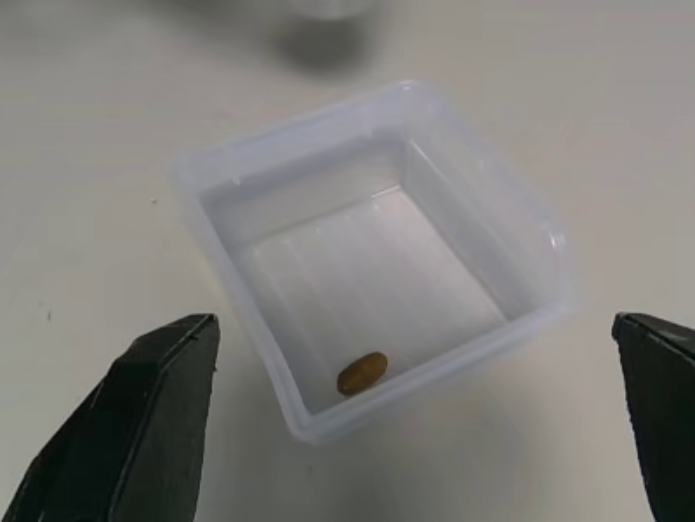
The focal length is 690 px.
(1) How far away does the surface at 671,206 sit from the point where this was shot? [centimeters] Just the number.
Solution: 29.1
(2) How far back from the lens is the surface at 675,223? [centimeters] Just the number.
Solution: 28.5
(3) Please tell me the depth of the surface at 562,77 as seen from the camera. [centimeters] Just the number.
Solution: 35.8
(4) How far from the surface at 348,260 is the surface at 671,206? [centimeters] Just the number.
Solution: 14.1
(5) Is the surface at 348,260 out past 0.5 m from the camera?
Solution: no
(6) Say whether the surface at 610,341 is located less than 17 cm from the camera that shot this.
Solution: no
